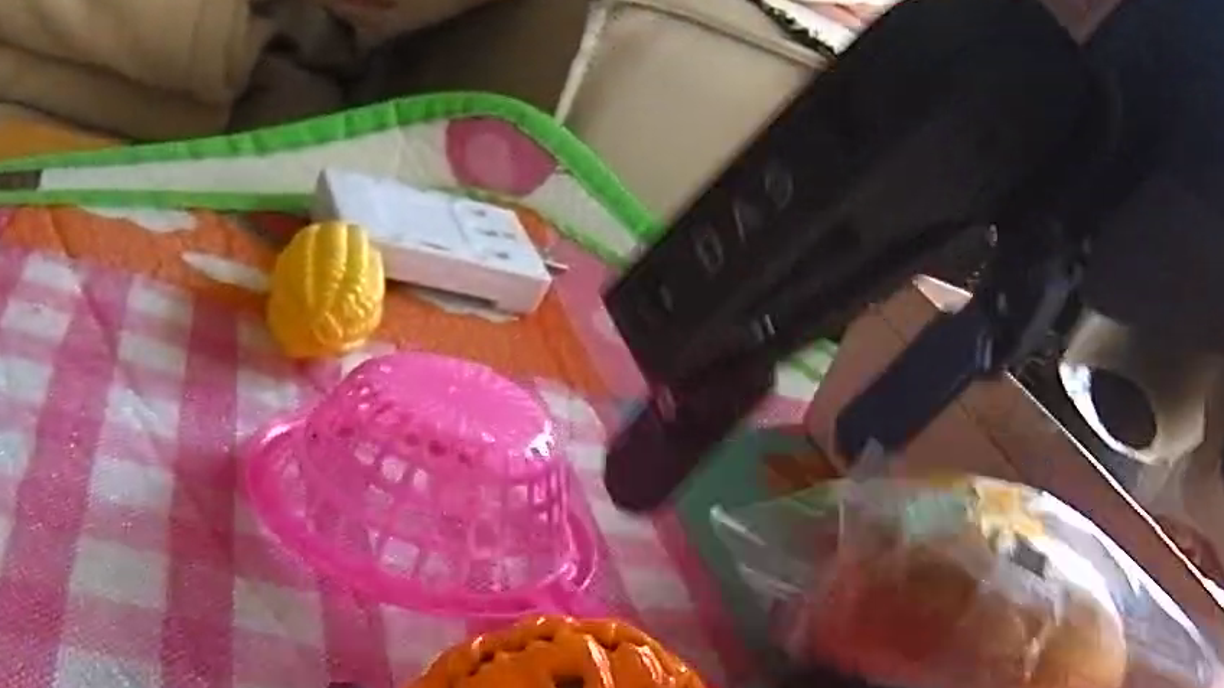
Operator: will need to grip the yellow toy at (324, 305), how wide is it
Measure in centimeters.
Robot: Approximately 3.1 centimeters.
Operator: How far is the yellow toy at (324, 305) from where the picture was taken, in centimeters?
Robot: 26.9 centimeters from the camera.
